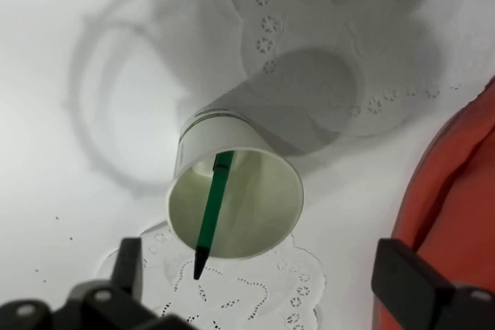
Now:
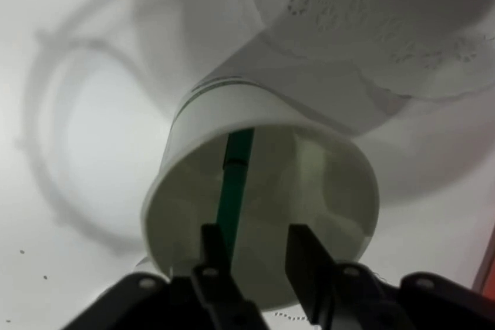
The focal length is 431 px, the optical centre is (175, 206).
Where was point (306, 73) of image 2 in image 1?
[272, 110]
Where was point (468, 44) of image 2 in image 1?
[377, 103]
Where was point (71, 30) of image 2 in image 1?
[120, 67]
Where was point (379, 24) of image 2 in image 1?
[321, 84]
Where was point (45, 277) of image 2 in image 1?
[70, 238]
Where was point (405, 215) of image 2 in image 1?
[332, 213]
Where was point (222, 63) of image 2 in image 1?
[218, 98]
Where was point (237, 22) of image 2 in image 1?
[230, 73]
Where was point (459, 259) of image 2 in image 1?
[368, 248]
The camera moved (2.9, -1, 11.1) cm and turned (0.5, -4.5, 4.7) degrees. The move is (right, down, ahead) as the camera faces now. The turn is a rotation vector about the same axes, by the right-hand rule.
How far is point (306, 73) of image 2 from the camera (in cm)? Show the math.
Match in image 1: (272, 110)
Lens distortion: small
Corrected for the turn = (272, 110) rotated by (-0.5, 4.5, -4.7) degrees = (300, 103)
Parallax in y = 103 - 73 = 30 px
Pixels from centre = 103 - 206 = -103 px
Depth = (focal length * move down - pixels from centre * move ahead) / parallax = (431 * (-1) - (-103) * 11.1) / 30 = (-431 - (-1143.3)) / 30 = 712.3 / 30 = 23.7 cm
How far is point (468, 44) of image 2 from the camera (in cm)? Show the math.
Match in image 1: (377, 103)
Lens distortion: small
Corrected for the turn = (377, 103) rotated by (-0.5, 4.5, -4.7) degrees = (410, 85)
Parallax in x = 410 - 468 = -58 px
Pixels from centre = 410 - 175 = 235 px
Depth = (focal length * move right - pixels from centre * move ahead) / parallax = (431 * 2.9 - 235 * 11.1) / (-58) = (1249.9 - 2608.5) / (-58) = -1358.6 / (-58) = 23.4 cm
